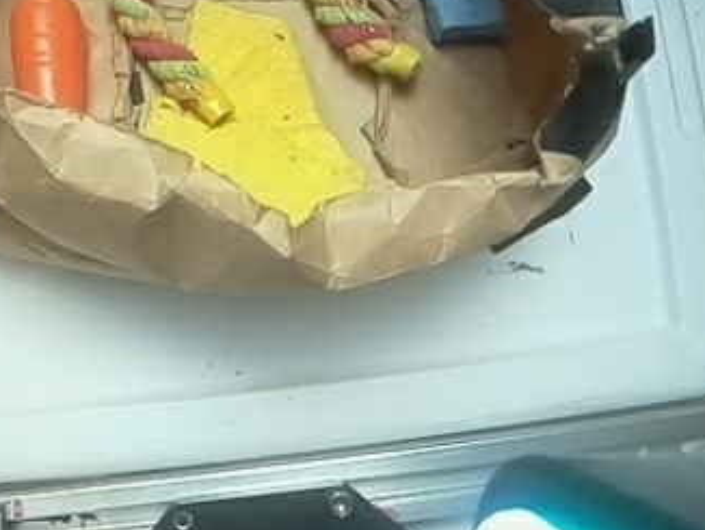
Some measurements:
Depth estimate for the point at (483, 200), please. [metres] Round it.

Roughly 0.21 m

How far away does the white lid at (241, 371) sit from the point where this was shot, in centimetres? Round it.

Roughly 29 cm

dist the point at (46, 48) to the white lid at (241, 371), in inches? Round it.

Roughly 6 in

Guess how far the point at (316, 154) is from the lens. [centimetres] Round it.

Roughly 28 cm

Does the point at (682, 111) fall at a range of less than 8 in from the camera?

Nope

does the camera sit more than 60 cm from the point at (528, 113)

Nope

